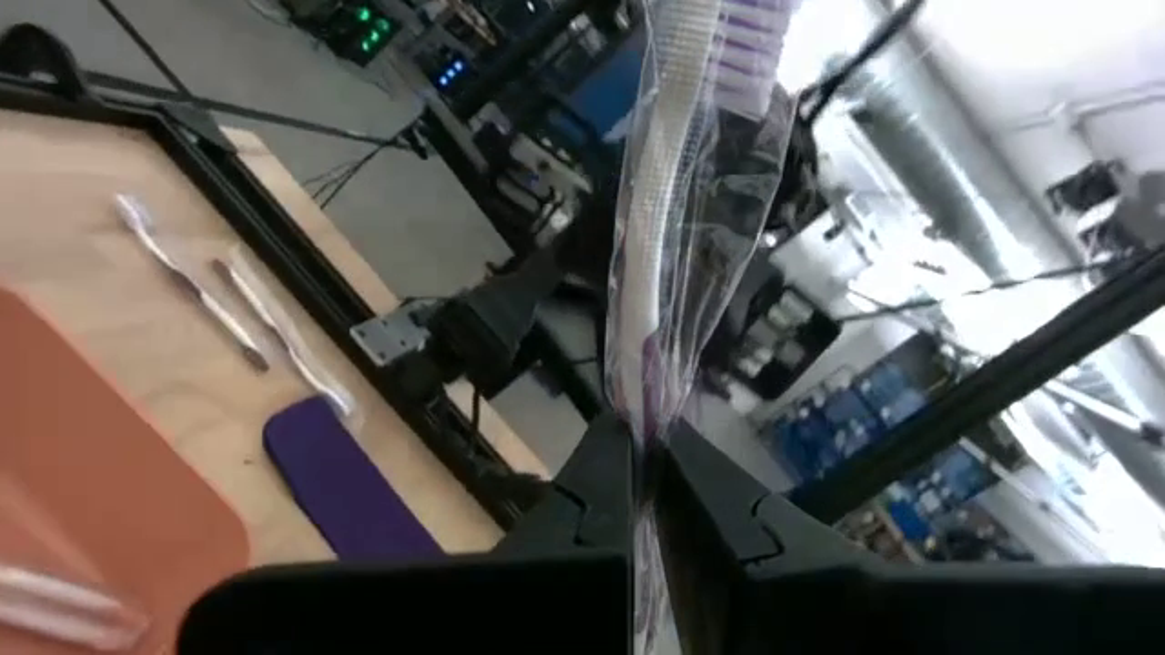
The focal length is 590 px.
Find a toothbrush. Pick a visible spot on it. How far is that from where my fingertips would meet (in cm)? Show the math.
Where the fingertips would meet: pixel (641, 437), depth ≈ 11.0 cm
Toothbrush: pixel (131, 210), depth ≈ 48.8 cm
Forward = object depth - fingertip depth = 48.8 - 11.0 = 37.8 cm
Right of the fingertips ≈ -39.1 cm
Down from the fingertips ≈ -12.3 cm
Straight-line distance = sqrt(forward^2 + right^2 + down^2) = sqrt(37.8^2 + (-39.1)^2 + (-12.3)^2) = 55.8 cm
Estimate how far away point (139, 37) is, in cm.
232.8
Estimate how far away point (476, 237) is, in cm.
372.4
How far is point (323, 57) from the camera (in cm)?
399.7
